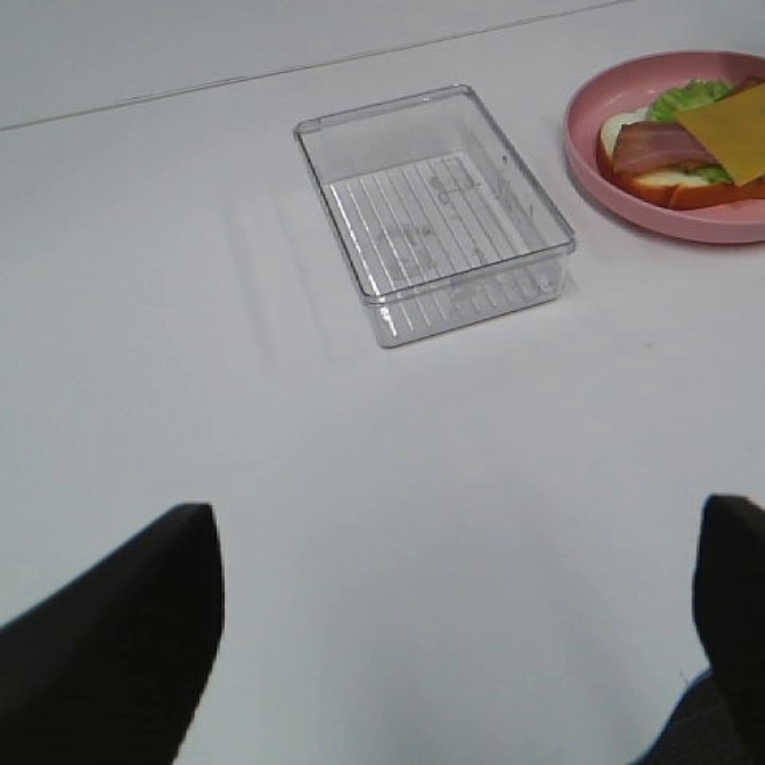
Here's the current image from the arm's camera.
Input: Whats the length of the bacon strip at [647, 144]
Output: Roughly 57 millimetres
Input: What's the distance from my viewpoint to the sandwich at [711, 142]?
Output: Roughly 545 millimetres
